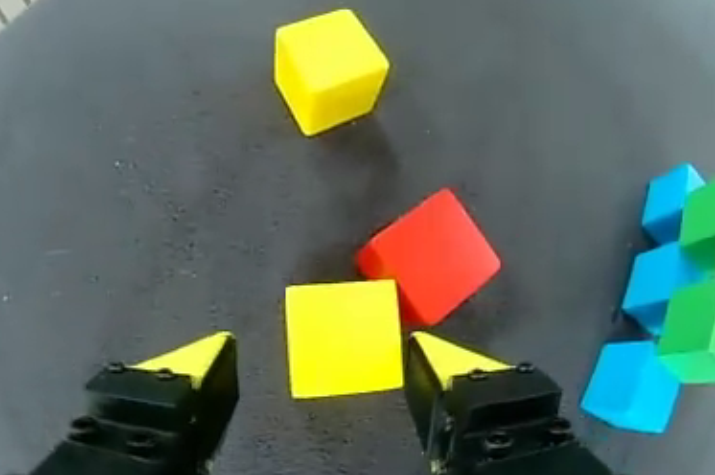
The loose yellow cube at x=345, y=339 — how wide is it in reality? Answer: roughly 30 millimeters
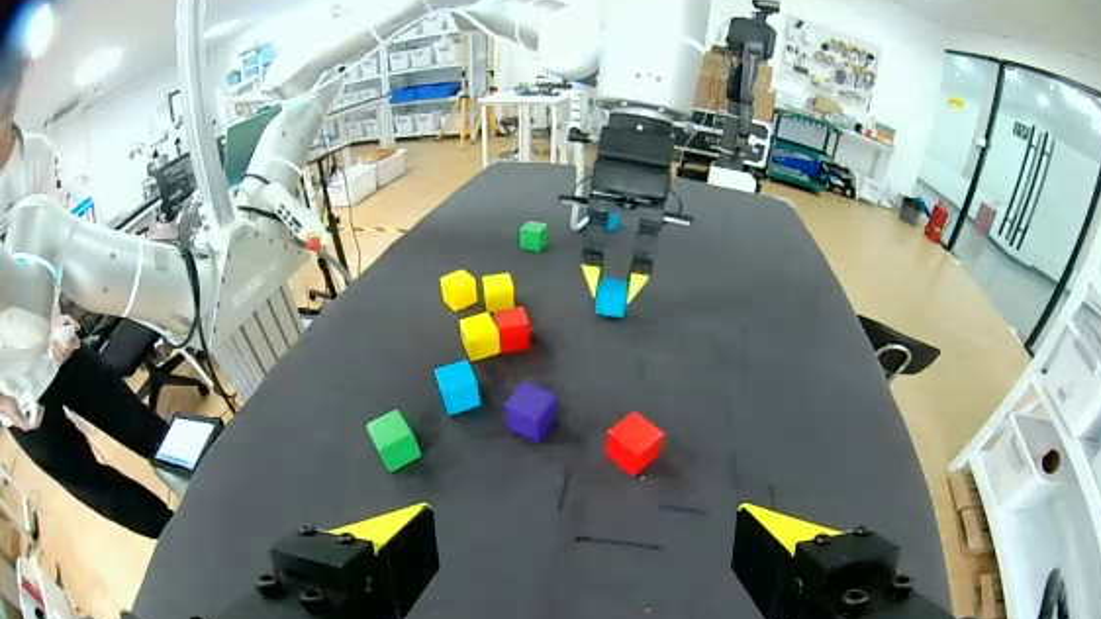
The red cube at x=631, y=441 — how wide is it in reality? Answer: roughly 42 millimeters
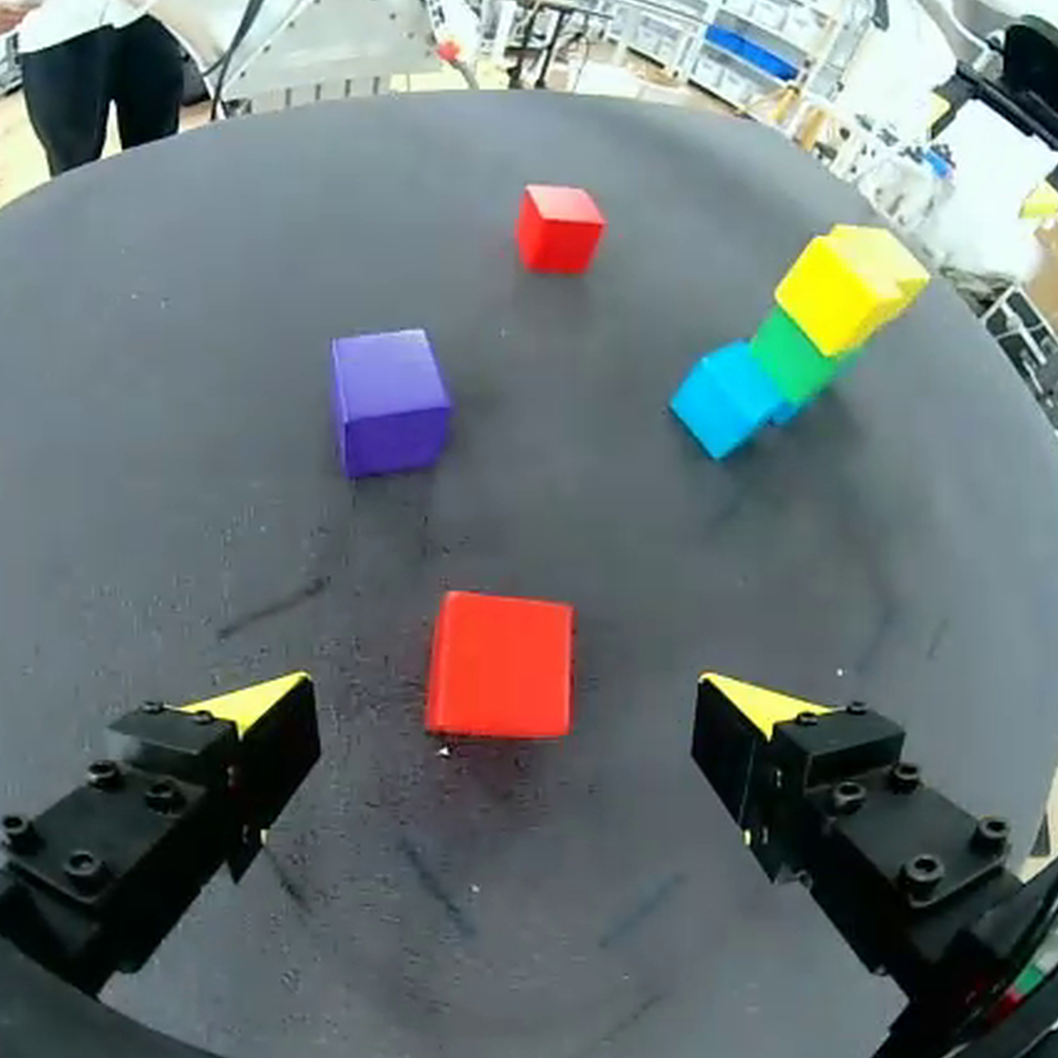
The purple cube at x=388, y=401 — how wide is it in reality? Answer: roughly 30 millimeters
